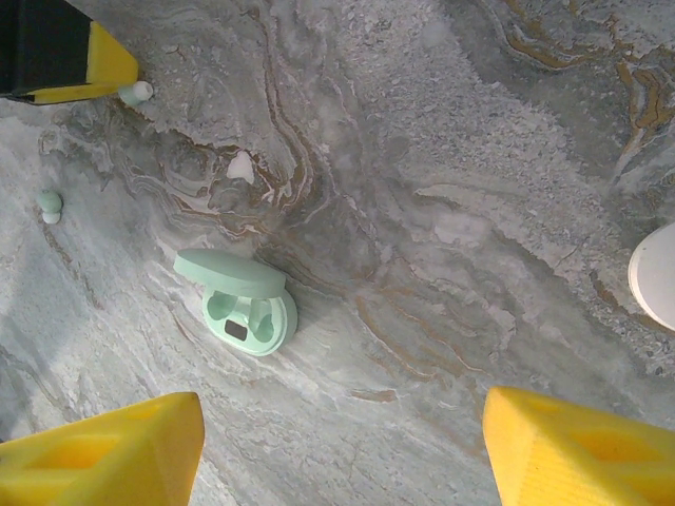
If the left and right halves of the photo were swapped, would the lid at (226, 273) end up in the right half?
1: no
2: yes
2
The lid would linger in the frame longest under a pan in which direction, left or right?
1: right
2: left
2
